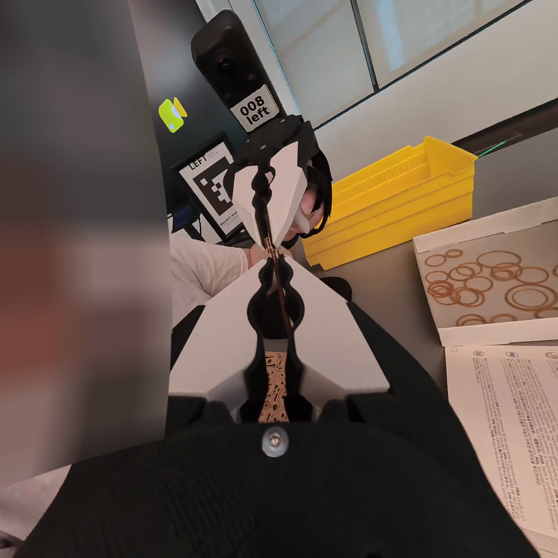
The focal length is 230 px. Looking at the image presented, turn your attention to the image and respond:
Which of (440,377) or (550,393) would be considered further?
(440,377)

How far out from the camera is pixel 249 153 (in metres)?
0.219

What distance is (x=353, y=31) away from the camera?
2.001 metres

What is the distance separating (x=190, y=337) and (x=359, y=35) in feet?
9.657

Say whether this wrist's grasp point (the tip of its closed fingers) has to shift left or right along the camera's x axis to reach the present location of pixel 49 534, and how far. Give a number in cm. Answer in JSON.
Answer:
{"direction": "left", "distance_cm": 3.9}

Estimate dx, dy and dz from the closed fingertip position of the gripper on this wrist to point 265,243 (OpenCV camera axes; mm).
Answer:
(-8, -10, 2)

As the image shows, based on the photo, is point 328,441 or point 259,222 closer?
point 328,441

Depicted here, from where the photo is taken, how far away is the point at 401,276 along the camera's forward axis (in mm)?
376

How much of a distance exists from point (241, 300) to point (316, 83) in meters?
2.918

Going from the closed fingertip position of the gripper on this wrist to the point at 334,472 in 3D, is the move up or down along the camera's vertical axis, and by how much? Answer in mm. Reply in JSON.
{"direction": "down", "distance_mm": 51}

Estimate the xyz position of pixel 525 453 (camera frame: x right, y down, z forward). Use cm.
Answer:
(17.4, 12.4, 16.5)

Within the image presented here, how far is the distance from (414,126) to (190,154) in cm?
236.9

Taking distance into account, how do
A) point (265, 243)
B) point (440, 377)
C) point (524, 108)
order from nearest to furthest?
1. point (265, 243)
2. point (440, 377)
3. point (524, 108)

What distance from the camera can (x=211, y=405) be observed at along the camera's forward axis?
0.060 m

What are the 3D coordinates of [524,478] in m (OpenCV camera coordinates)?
(0.167, 0.136, 0.160)

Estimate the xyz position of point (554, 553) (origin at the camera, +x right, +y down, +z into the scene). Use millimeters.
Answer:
(169, 168, 144)

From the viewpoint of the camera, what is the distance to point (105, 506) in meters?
0.042

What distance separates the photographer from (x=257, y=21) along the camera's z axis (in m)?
2.079

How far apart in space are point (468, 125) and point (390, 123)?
2.178ft

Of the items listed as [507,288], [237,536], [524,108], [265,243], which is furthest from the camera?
[524,108]

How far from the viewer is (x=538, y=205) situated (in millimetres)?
304

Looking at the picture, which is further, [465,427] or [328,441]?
[465,427]

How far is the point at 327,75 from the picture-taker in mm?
2216

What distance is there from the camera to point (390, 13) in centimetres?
188.7

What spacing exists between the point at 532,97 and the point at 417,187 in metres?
2.736

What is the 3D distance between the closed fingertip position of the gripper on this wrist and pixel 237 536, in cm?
12.7

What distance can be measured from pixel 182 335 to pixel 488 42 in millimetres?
3000
